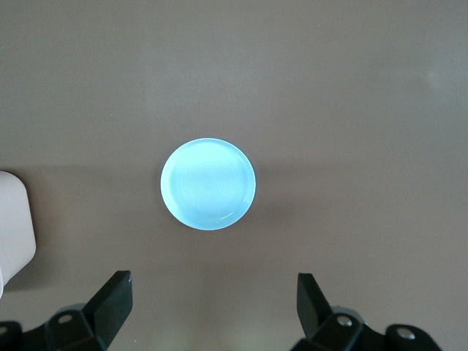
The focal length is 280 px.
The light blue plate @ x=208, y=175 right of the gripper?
No
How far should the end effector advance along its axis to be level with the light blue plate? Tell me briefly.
406 millimeters in the pointing direction.
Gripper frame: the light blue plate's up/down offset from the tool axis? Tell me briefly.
Approximately 15 millimeters up.
